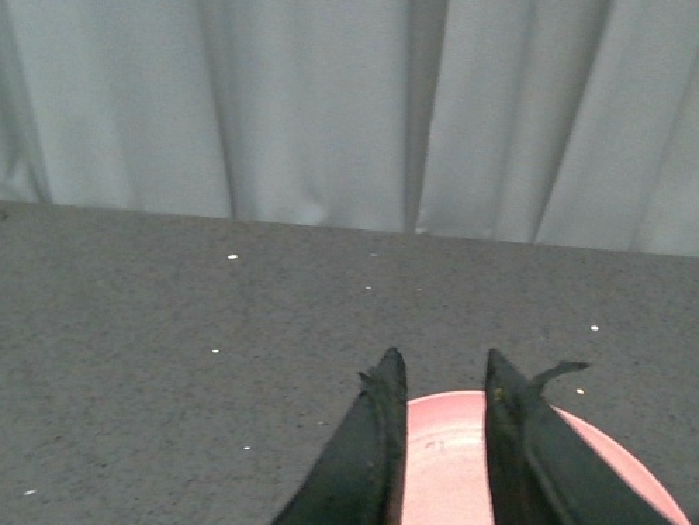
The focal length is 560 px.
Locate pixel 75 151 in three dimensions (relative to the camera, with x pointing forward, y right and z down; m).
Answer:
(0.606, -0.287, -0.117)

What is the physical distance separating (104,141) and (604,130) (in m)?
0.495

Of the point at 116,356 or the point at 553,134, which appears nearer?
the point at 116,356

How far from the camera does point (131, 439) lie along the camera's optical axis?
39.5 centimetres

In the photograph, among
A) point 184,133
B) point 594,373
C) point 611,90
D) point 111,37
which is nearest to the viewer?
point 594,373

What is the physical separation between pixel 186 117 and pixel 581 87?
0.376 metres

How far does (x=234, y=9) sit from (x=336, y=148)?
15.5cm

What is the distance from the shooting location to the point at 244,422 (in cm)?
40.7

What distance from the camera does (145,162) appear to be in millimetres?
600

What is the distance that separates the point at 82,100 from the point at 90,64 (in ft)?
0.139

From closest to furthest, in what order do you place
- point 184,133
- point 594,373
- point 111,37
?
1. point 594,373
2. point 111,37
3. point 184,133

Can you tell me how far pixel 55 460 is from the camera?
382 mm

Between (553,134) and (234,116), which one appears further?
(234,116)

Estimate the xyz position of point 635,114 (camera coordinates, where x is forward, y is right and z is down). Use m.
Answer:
(0.494, 0.260, -0.135)

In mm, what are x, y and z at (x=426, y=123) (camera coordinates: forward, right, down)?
(543, 76, -135)

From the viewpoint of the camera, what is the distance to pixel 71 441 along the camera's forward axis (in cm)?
39.5

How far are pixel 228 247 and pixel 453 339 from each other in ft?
0.829

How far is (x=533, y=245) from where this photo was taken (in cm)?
60.0

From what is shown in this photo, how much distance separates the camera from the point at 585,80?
488 millimetres

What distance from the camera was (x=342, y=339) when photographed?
476 mm

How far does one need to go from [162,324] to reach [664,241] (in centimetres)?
51.3

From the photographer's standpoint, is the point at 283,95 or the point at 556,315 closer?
the point at 556,315

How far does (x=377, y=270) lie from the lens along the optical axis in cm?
55.8
